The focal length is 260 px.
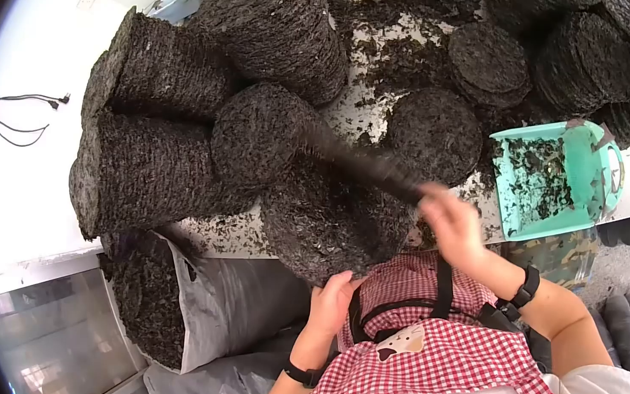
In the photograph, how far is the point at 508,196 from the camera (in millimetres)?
475

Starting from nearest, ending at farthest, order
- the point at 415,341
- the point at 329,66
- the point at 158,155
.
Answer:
1. the point at 415,341
2. the point at 158,155
3. the point at 329,66

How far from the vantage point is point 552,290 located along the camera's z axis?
225mm

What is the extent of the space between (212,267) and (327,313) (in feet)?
2.060

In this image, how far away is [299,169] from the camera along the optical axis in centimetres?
40.4

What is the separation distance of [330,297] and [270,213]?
139mm

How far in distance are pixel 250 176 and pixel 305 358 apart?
1.014 ft

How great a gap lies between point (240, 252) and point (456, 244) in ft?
1.970

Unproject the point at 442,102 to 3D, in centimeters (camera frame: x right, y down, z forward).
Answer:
(26.5, -20.4, 48.3)

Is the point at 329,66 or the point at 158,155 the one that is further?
the point at 329,66

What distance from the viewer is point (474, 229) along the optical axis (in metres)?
0.272

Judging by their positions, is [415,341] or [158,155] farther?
[158,155]

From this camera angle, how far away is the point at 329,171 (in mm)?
420

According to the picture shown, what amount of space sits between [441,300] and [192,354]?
0.732 metres

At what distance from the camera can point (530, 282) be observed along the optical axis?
24.0cm

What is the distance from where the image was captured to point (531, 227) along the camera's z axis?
46.0 cm

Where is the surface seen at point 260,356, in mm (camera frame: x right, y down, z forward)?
(-199, 514, 730)

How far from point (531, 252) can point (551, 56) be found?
1.929ft

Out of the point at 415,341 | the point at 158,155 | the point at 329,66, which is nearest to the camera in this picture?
the point at 415,341

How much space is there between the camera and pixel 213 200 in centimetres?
53.7

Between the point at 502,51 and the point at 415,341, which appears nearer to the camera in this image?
the point at 415,341

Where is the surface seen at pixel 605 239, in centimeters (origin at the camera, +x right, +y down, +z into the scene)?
(155.4, 23.6, 73.0)

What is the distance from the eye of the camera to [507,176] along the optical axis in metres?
0.474
